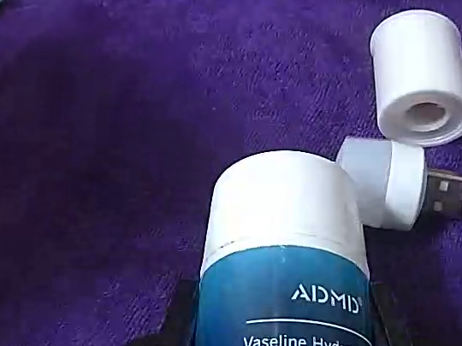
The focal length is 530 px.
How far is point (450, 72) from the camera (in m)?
0.14
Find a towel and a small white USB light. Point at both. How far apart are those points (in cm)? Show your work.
Towel: at (103, 112), depth ≈ 17.2 cm
Small white USB light: at (394, 180), depth ≈ 12.8 cm
Difference in the image plane ≈ 9.1 cm
Depth difference = 17.2 − 12.8 = 4.4 cm
Total distance = √(difference in the image plane² + depth difference²) = √(9.1² + 4.4²) = 10.1 cm
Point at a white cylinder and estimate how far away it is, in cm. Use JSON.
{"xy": [424, 78], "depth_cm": 13.9}
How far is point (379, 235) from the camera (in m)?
0.14
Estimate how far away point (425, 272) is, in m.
0.14
